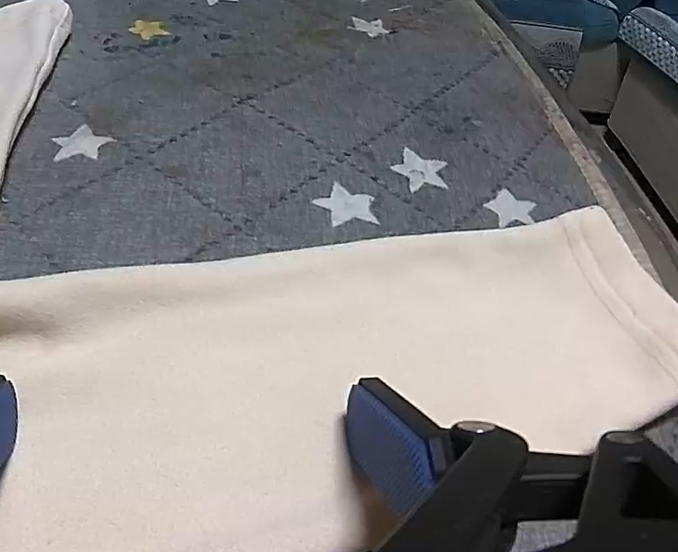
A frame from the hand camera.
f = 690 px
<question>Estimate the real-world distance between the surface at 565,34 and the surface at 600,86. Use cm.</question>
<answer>18.2 cm.</answer>
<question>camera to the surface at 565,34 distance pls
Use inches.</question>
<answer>57.6 in.</answer>
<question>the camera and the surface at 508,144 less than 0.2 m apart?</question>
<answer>No.</answer>
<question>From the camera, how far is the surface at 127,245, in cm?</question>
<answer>20.4 cm.</answer>
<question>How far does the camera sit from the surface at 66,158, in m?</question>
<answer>0.230 m.</answer>
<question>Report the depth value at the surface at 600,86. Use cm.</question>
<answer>156.4 cm.</answer>
